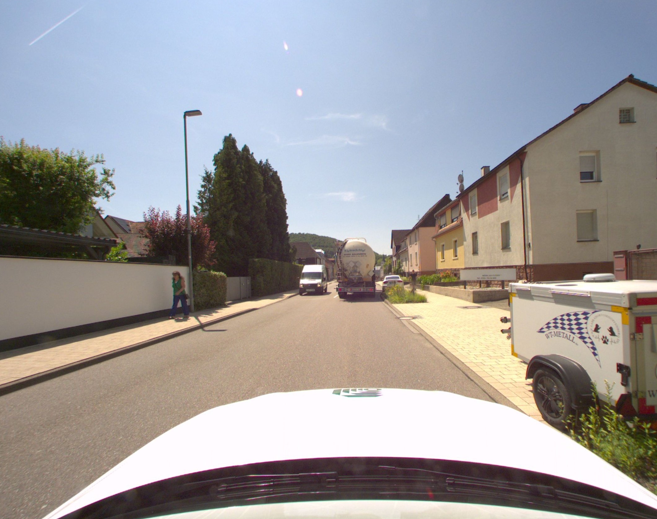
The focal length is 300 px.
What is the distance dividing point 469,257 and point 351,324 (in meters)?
15.3

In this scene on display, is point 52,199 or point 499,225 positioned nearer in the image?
point 52,199

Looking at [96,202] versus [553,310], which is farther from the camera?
[96,202]

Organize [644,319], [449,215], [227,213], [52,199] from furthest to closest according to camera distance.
1. [449,215]
2. [227,213]
3. [52,199]
4. [644,319]

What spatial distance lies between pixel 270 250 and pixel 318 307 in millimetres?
14224

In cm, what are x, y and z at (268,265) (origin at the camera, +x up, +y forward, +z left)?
(-50, 2355, 446)

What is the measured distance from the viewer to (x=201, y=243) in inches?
569

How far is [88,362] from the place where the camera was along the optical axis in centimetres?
575

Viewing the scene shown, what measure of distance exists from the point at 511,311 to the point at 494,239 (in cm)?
1565

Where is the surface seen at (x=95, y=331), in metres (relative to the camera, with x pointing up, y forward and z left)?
(-1.89, 8.41, 6.09)

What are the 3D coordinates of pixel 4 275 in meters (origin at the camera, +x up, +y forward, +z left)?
(-0.33, 6.50, 6.35)

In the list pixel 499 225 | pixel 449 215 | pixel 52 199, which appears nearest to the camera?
pixel 52 199

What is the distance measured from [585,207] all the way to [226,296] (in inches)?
710

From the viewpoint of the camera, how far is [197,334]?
8.55 meters

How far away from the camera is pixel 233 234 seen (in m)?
23.2

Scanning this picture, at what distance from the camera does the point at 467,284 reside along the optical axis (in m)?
21.7

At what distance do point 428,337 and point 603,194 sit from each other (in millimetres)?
13112

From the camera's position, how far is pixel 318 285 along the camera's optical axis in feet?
82.0

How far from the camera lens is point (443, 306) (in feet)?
41.6

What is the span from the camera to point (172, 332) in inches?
331

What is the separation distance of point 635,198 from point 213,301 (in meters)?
20.4

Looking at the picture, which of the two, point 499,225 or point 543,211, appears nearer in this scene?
point 543,211

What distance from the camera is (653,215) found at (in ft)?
42.2
